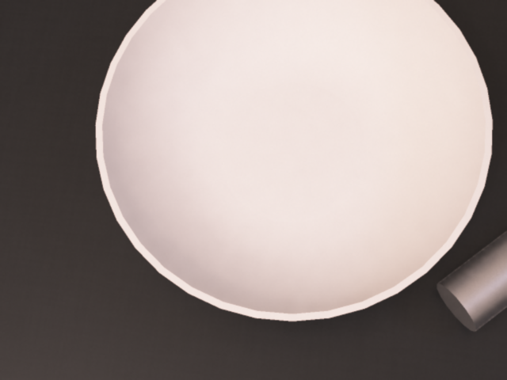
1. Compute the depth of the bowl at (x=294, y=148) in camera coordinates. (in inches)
Roughly 17.6 in.
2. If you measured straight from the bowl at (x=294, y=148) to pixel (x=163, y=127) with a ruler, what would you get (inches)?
Roughly 2.5 in.
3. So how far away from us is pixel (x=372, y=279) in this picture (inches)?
Roughly 16.0 in.
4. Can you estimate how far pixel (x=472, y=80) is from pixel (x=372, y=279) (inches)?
Roughly 4.0 in.
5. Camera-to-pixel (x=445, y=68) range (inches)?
Roughly 16.9 in.
